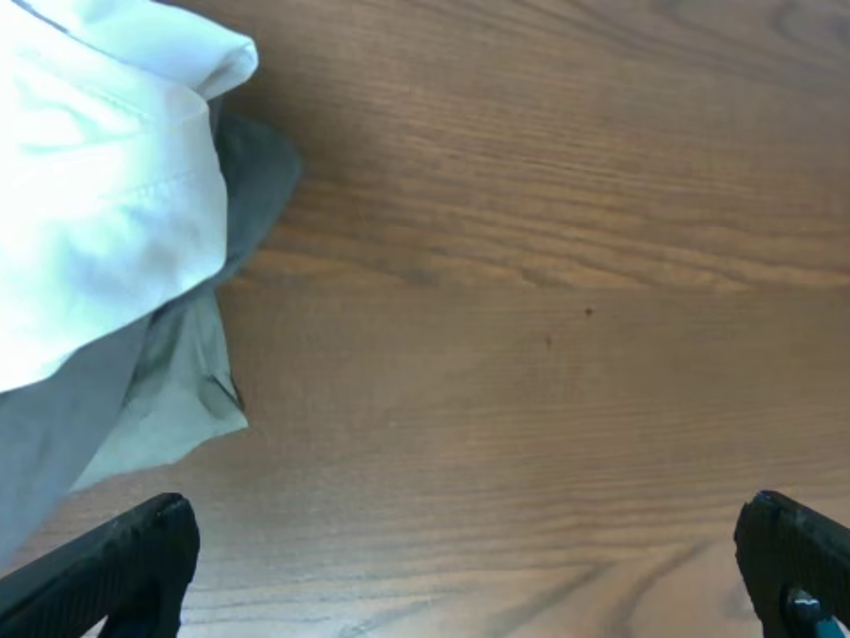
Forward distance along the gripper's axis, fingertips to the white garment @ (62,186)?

10.7 cm

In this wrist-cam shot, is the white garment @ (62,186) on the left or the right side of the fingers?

left

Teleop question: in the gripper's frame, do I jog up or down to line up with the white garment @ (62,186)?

up

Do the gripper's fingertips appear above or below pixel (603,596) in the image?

above

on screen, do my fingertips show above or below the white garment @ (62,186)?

below

